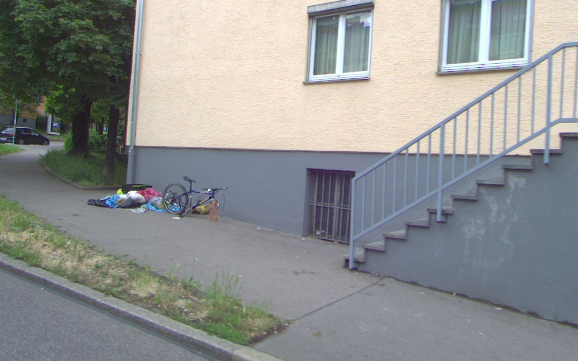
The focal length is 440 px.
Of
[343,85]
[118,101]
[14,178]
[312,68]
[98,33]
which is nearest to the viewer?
[343,85]

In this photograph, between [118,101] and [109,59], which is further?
[118,101]

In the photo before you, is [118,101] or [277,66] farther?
[118,101]

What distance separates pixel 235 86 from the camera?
9027 mm

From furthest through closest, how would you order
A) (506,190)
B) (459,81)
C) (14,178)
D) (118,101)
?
(14,178), (118,101), (459,81), (506,190)

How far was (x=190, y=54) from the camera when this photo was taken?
984cm

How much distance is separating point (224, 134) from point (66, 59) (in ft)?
15.1

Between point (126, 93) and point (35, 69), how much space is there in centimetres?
214

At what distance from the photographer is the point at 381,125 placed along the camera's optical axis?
7.10 m

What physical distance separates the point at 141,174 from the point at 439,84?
723 centimetres

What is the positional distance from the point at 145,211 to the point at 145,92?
3093mm

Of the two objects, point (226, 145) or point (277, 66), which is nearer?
point (277, 66)

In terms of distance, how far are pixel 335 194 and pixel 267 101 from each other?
2.24 meters

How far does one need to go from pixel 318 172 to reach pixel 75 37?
21.7 ft

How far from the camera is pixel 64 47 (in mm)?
10623

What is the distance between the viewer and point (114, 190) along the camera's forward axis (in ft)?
39.8

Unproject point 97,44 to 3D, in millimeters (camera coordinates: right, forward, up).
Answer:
(-4459, 10604, 3070)

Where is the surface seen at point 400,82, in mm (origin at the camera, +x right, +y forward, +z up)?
(1820, 6968, 1534)

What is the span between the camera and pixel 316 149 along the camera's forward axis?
25.7 feet

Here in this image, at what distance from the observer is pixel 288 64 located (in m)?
8.29

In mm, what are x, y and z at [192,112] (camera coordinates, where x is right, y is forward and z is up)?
(-2090, 9741, 1433)

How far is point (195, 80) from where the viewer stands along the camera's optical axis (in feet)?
31.9

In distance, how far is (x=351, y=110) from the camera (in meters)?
7.46
